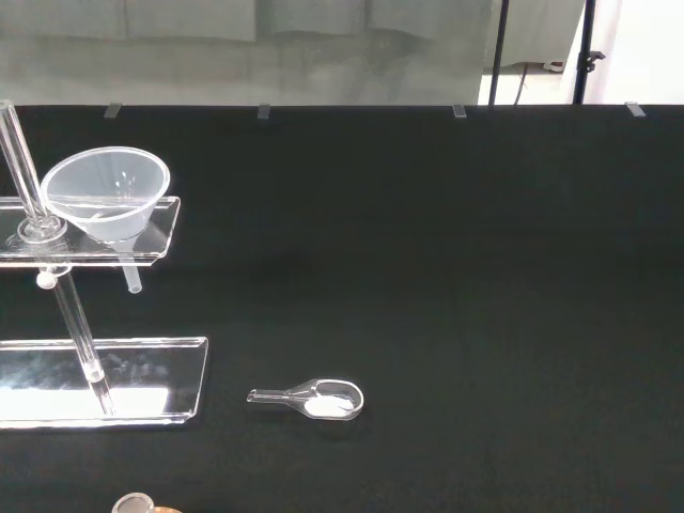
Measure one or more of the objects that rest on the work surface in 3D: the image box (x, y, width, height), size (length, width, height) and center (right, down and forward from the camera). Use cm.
1. clear plastic scoop: [247, 378, 116, 43]; [10.3, 2.9, 1.6]; [-3.3, 13.4, 60.3] cm

